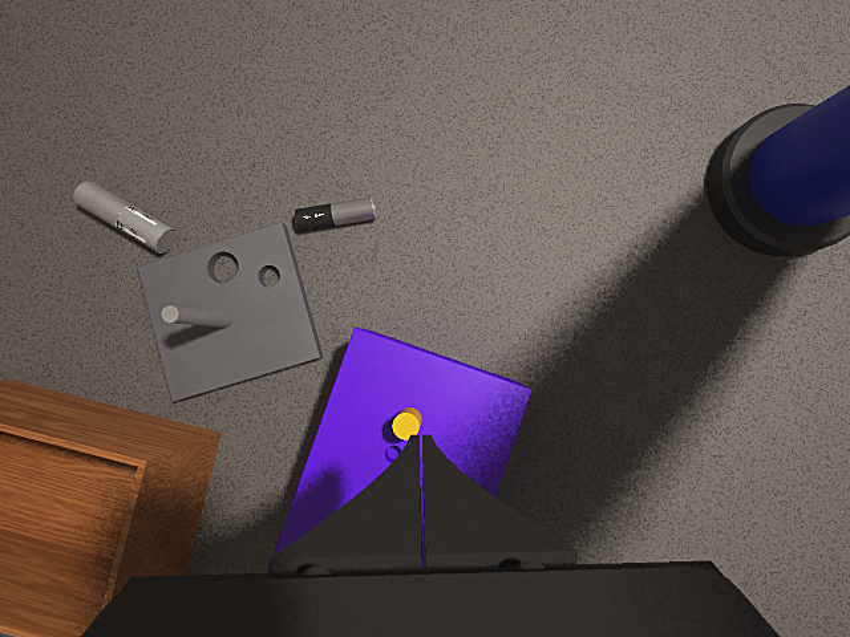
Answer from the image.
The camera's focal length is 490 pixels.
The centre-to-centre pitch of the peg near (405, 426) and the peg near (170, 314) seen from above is 13cm.
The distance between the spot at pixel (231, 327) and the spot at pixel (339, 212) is 10cm.
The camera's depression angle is 86 degrees.
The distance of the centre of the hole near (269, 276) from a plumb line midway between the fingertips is 13cm.
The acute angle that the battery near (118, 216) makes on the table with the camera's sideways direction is 30 degrees.
